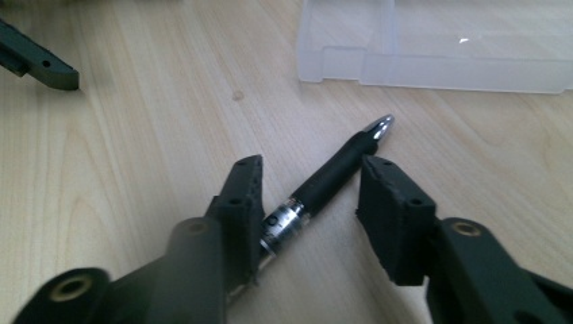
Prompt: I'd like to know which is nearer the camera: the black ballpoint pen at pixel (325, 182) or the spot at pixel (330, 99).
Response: The black ballpoint pen at pixel (325, 182)

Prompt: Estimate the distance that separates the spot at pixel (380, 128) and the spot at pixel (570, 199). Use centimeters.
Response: 7.2 centimeters

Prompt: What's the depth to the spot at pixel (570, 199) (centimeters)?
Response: 10.7 centimeters

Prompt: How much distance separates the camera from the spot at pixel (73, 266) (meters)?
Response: 0.110 meters

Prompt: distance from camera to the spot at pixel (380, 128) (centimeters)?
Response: 12.1 centimeters

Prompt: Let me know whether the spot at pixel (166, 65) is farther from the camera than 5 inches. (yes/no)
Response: Yes

